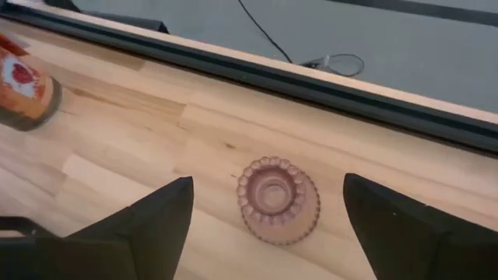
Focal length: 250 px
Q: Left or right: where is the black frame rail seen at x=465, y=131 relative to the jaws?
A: right
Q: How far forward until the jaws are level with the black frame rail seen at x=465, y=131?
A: 10 cm
